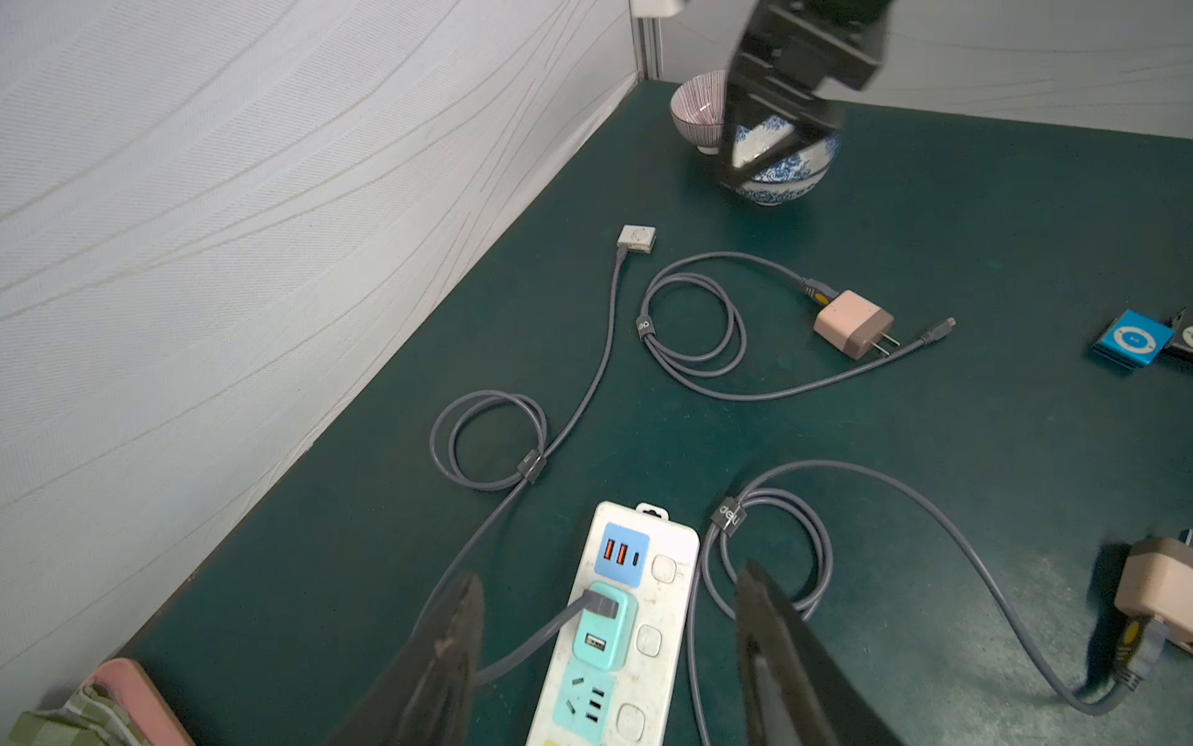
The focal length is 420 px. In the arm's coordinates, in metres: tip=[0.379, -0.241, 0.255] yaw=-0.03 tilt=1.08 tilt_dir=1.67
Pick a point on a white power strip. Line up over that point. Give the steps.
White power strip: pixel (603, 700)
Going straight down, the gripper lands at: (668, 638)
Error right in the image: about -0.043 m
Error up in the image: about -0.030 m
Image right, in the arm's axes = (cos(yaw), sin(yaw)) = (cos(-0.03), sin(-0.03)) = (1.000, -0.030)
Image up, in the arm's axes = (-sin(yaw), cos(yaw)) = (0.030, 1.000)
Move = error right * image right + error up * image up = -0.043 * (1.000, -0.030) + (-0.030) * (0.030, 1.000) = (-0.044, -0.029) m
New position = tip + move = (0.379, -0.241) + (-0.044, -0.029) = (0.335, -0.270) m
Length of the move = sqrt((-0.044)^2 + (-0.029)^2) = 0.053 m
Already lined up (within 0.02 m)? 0.053 >= 0.02, so no
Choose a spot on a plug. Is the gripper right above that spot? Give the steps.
Plug: pixel (851, 322)
Going straight down, the gripper lands at: (668, 638)
Error right in the image: about 0.177 m
Error up in the image: about 0.211 m
Image right, in the arm's axes = (cos(yaw), sin(yaw)) = (cos(-0.03), sin(-0.03)) = (1.000, -0.030)
Image up, in the arm's axes = (-sin(yaw), cos(yaw)) = (0.030, 1.000)
Move = error right * image right + error up * image up = 0.177 * (1.000, -0.030) + 0.211 * (0.030, 1.000) = (0.183, 0.206) m
New position = tip + move = (0.379, -0.241) + (0.183, 0.206) = (0.562, -0.035) m
Length of the move = sqrt(0.183^2 + 0.206^2) = 0.276 m
Lined up (within 0.02 m)? 0.276 >= 0.02, so no
